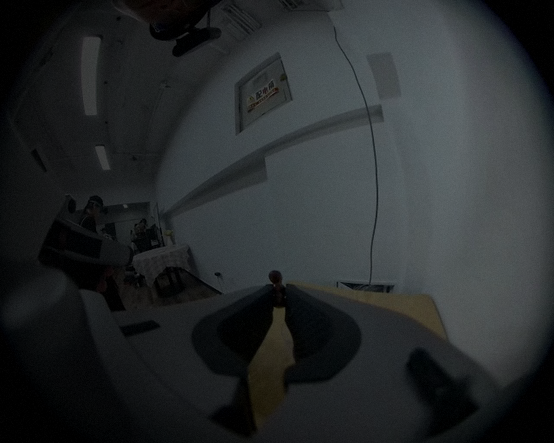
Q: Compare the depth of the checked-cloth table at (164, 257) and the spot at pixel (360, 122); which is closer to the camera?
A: spot at pixel (360, 122)
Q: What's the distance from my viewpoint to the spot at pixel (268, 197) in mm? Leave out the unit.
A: 920
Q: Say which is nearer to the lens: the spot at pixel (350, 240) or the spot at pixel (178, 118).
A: spot at pixel (350, 240)
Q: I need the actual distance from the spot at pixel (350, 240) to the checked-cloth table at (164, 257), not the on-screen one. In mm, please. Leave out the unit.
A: 2220
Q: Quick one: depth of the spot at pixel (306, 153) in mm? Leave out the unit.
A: 615
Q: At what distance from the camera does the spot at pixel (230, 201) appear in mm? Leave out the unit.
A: 1182
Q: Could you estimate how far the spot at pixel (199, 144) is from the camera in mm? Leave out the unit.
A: 1176
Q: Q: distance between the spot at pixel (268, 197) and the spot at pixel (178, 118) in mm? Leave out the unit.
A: 2520
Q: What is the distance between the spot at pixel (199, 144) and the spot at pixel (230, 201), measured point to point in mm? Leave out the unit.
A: 755
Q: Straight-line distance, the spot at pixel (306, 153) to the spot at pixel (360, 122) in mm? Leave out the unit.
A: 296
